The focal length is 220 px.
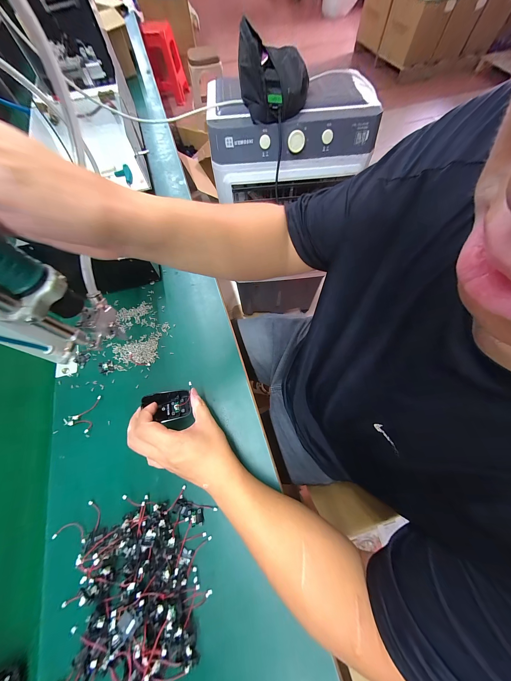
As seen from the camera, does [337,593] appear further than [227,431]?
No

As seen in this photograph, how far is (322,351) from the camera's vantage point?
1.242ft

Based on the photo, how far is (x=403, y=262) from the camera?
23.5 cm

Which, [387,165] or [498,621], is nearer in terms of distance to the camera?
[498,621]

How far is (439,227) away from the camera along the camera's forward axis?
203 mm

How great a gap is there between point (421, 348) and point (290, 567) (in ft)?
0.92

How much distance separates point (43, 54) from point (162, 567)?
49.3 cm

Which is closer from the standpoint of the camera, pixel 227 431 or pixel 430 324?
pixel 430 324

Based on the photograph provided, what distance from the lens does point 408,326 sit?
23.1 centimetres

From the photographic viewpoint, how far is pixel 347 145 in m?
0.52

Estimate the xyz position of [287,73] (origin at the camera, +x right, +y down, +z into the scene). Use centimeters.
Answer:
(7.2, -60.8, 49.1)

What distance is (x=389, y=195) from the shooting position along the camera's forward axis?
0.23 meters

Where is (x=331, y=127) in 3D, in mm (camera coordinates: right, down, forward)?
(176, -492, 499)

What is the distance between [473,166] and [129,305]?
21.29 inches

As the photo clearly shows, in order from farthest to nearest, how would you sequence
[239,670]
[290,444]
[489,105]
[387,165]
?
1. [290,444]
2. [239,670]
3. [387,165]
4. [489,105]

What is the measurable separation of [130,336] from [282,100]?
2.033ft

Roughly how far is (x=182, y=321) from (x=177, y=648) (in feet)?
1.49

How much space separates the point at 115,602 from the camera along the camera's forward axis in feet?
0.91

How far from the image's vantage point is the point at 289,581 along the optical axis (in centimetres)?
24.3

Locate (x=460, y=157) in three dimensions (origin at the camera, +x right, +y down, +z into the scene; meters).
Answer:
(0.172, -0.153, 0.181)

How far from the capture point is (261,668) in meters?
0.27

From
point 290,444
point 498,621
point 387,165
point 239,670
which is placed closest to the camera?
point 498,621

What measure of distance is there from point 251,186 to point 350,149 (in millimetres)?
254
